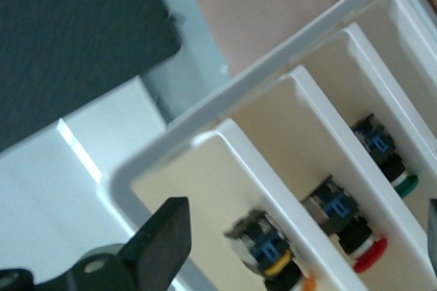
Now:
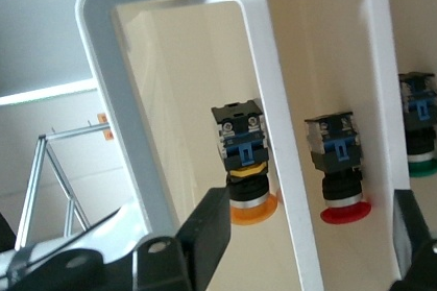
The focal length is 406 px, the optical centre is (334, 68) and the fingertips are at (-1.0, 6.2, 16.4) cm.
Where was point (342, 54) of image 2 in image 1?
[302, 135]
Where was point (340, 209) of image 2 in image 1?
[364, 255]
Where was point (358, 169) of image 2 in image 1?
[359, 216]
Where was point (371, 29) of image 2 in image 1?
[313, 105]
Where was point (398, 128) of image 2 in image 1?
[372, 166]
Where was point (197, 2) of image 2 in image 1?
[187, 150]
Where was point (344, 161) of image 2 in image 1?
[346, 215]
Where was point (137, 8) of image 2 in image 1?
[145, 178]
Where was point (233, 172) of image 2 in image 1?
[268, 272]
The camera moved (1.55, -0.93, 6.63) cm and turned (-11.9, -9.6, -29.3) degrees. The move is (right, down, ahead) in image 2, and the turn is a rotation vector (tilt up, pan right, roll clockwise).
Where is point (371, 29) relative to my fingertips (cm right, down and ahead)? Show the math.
Same point in image 1: (313, 105)
Lens distortion: small
With the camera's turn undone = (313, 105) rotated by (11.9, 9.6, 29.3) degrees = (384, 26)
Disparity in x = 384 − 371 = 13 px
Pixels from centre = 384 − 334 = 50 px
Depth = (focal length × move right − pixels from centre × move ahead) ÷ disparity = (406 × 1.55 − 50 × 6.63) ÷ 13 = (629.3 − 331.5) ÷ 13 = 297.8 ÷ 13 = 22.9 cm
Right of the camera = (x − centre x) × depth ÷ focal length = (371 − 334) × 22.9 ÷ 406 = 2.1 cm
Down from the camera = (y − centre y) × depth ÷ focal length = (29 − 68) × 22.9 ÷ 406 = -2.2 cm
Offset = (right, down, depth) − fingertips = (2.1, -2.2, 22.9) − (-1.0, 6.2, 16.4) = (3.1, -8.4, 6.5) cm
Between the fingers? no
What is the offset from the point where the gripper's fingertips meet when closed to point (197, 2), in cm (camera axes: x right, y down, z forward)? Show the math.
Same point in image 1: (187, 150)
Lens distortion: small
With the camera's turn undone = (187, 150) rotated by (11.9, 9.6, 29.3) degrees = (259, 5)
Disparity in x = 259 − 197 = 62 px
Pixels from centre = 259 − 334 = -75 px
Depth = (focal length × move right − pixels from centre × move ahead) ÷ disparity = (406 × 1.55 − (-75) × 6.63) ÷ 62 = (629.3 − (-497.25)) ÷ 62 = 1126.55 ÷ 62 = 18.2 cm
Right of the camera = (x − centre x) × depth ÷ focal length = (197 − 334) × 18.2 ÷ 406 = -6.1 cm
Down from the camera = (y − centre y) × depth ÷ focal length = (2 − 68) × 18.2 ÷ 406 = -3.0 cm
Offset = (right, down, depth) − fingertips = (-6.1, -3.0, 18.2) − (-1.0, 6.2, 16.4) = (-5.1, -9.2, 1.8) cm
Between the fingers? no
